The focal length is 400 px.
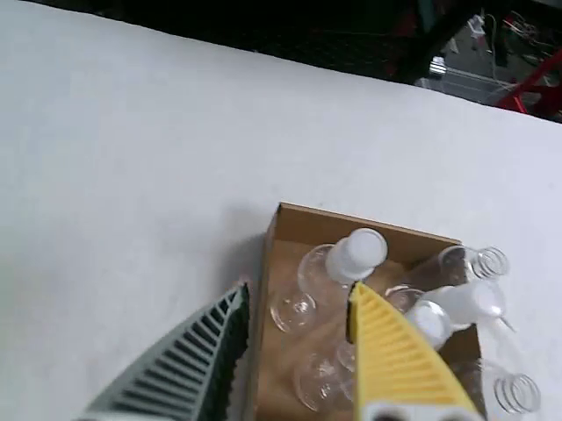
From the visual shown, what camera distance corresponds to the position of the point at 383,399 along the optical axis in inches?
3.30

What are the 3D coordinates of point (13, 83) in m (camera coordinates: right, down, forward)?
(-0.243, -0.116, 0.358)

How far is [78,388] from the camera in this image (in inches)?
10.23

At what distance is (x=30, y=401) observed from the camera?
0.249 meters

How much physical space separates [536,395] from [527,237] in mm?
159

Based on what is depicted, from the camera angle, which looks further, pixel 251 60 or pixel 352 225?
pixel 251 60

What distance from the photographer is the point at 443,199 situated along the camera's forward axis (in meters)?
0.417

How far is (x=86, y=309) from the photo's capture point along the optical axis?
28.3 centimetres

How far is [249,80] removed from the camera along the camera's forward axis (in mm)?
429

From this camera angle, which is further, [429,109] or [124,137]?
[429,109]

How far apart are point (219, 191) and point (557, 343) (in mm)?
344

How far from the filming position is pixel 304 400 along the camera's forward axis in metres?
0.288

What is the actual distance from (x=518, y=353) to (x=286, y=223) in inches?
9.46

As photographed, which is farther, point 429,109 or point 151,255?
point 429,109

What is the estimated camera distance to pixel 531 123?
517 mm

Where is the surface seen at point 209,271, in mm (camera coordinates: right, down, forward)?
(-58, 48, 318)

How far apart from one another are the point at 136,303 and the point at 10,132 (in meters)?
0.186

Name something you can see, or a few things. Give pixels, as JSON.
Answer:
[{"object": "box wall", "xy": [349, 227]}, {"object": "capped bottle", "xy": [356, 253]}]
